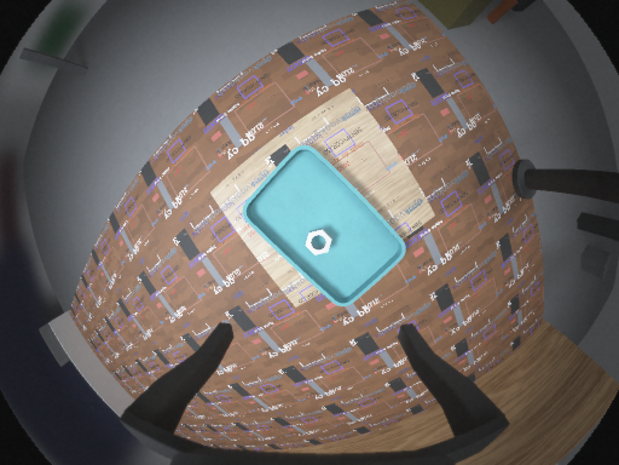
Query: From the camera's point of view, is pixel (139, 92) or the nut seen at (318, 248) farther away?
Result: pixel (139, 92)
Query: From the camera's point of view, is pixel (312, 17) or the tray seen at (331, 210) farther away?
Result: pixel (312, 17)
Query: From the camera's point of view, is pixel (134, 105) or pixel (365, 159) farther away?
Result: pixel (134, 105)
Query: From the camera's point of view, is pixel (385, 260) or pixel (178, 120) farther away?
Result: pixel (178, 120)
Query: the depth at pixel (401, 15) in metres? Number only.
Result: 0.262
